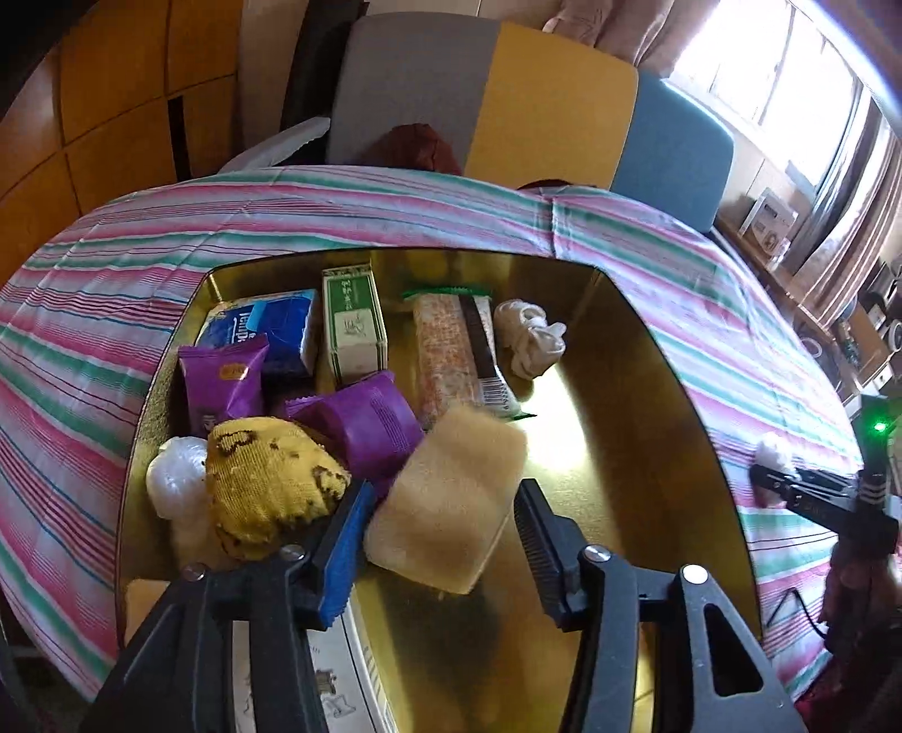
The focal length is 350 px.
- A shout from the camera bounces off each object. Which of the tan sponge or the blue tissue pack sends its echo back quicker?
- The tan sponge
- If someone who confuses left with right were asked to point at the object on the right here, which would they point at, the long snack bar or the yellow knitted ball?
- The yellow knitted ball
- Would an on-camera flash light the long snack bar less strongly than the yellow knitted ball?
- Yes
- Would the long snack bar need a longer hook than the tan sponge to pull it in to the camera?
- Yes
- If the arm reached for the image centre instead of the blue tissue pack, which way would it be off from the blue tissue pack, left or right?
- Right
